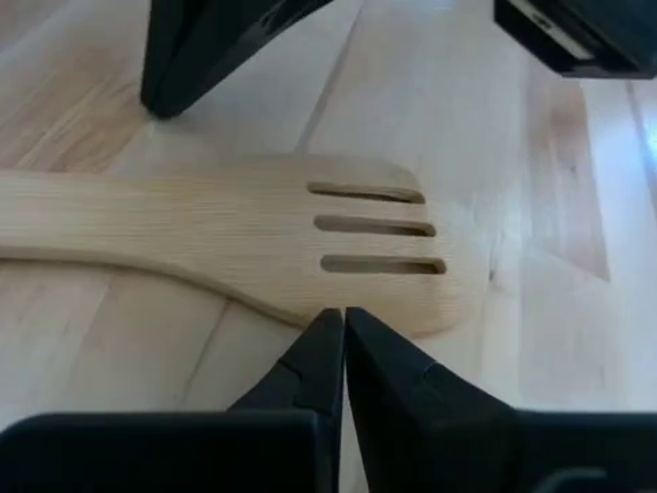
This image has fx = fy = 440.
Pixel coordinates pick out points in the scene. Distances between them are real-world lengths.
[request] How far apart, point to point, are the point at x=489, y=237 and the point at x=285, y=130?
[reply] 0.082 m
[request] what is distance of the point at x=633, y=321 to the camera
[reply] 0.172 m
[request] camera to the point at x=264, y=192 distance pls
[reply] 0.128 m
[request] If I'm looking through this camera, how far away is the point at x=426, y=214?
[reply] 0.147 m
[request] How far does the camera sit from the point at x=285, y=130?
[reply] 0.149 m
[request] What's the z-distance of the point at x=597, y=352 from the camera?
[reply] 0.156 m
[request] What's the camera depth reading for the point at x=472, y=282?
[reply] 0.143 m
